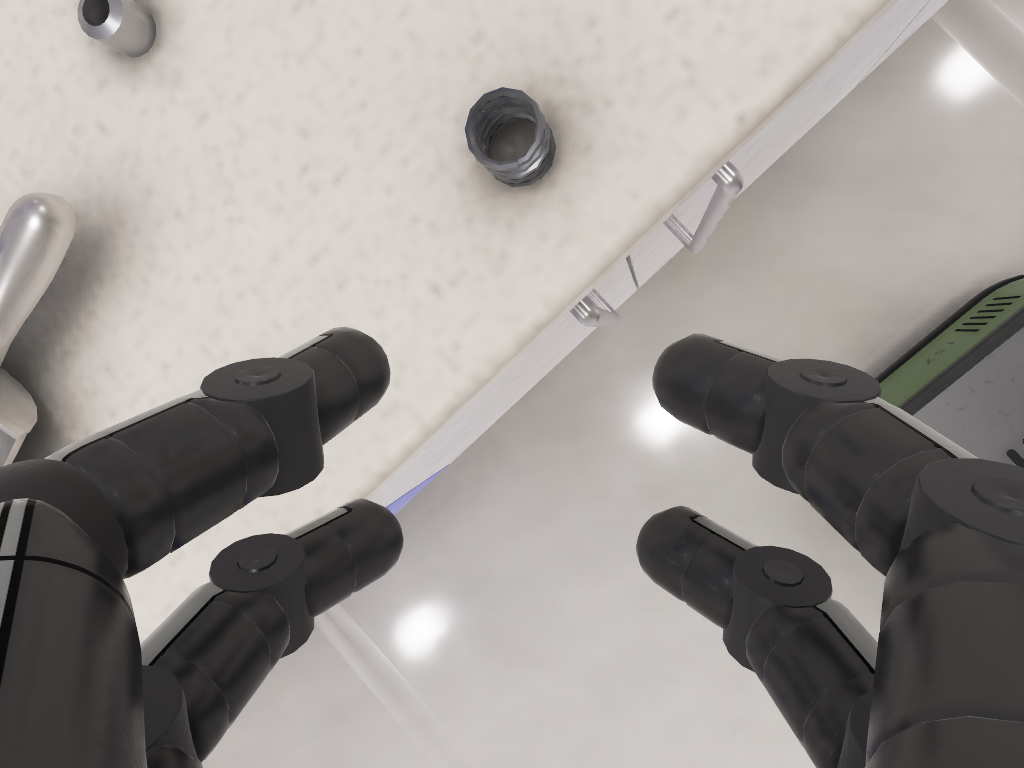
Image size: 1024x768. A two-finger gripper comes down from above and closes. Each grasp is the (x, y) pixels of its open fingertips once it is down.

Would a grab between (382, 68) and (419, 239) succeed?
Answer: No

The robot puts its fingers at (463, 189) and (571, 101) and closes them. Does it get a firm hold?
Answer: Yes

